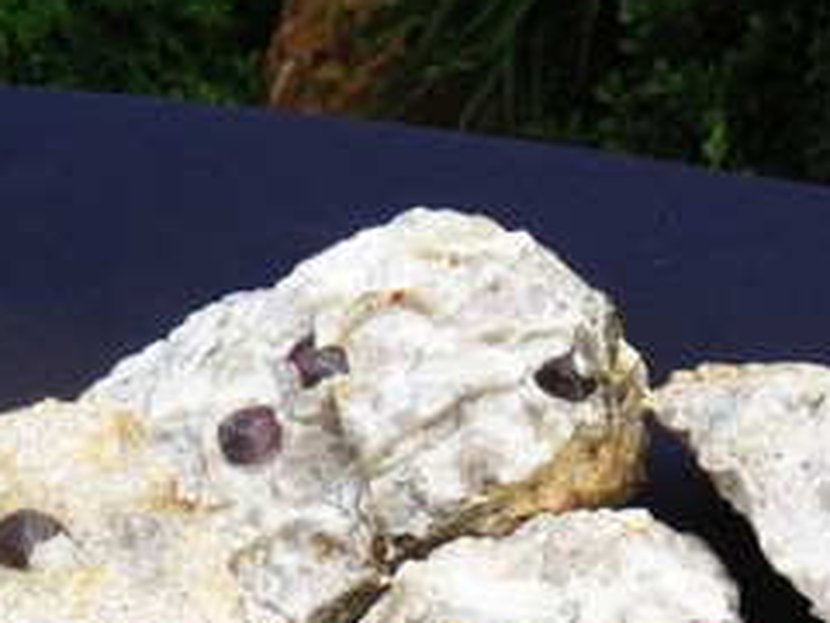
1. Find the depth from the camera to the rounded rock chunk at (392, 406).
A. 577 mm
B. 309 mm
A.
